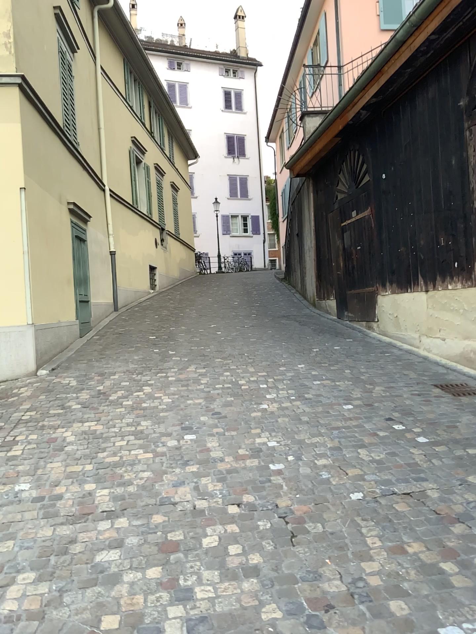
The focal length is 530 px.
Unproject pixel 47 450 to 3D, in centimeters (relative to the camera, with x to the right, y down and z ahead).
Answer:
(-144, 102, 397)

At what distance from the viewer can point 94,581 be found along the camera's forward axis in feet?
7.82

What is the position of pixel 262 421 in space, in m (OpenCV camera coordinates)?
(0.21, 0.92, 4.57)

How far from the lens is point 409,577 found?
92.6 inches

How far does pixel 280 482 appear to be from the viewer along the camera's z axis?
3.35 m

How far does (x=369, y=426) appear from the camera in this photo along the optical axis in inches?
170

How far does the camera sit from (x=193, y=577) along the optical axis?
7.86 feet

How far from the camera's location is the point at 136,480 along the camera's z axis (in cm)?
343

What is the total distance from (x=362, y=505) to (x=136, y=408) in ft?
8.47

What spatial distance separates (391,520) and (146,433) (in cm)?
216

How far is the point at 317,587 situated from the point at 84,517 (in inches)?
54.3

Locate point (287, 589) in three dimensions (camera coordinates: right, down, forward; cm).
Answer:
(21, 119, 229)

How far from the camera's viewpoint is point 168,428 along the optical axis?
4.43m

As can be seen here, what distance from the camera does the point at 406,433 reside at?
13.5 feet

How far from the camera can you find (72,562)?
2.54 m
